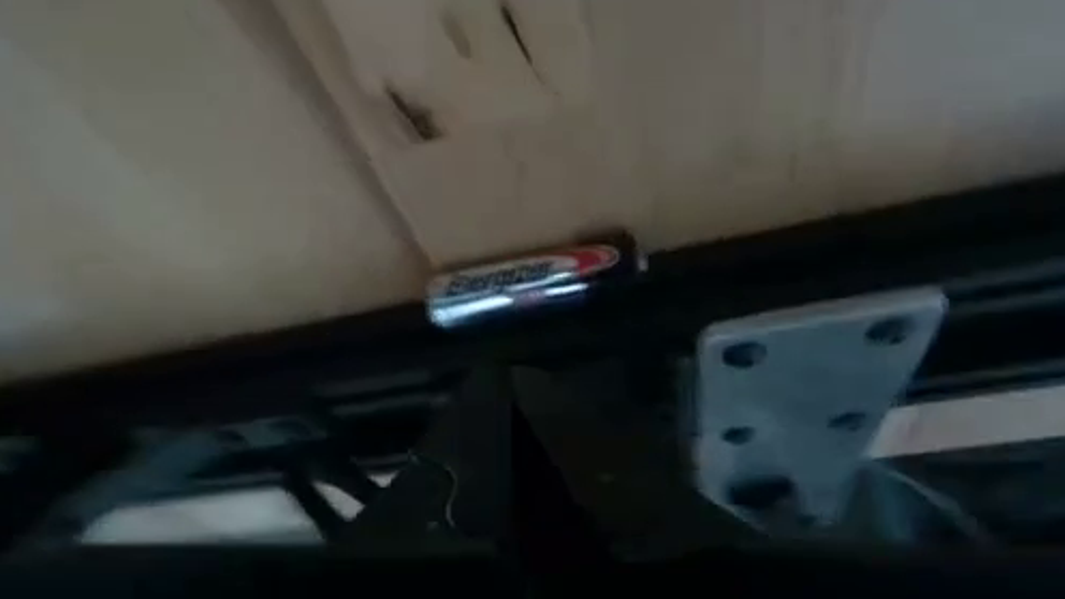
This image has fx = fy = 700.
Longest visible extent of the battery at column 484, row 293? Use centimeters. 5
the depth at the battery at column 484, row 293? Use centimeters. 16
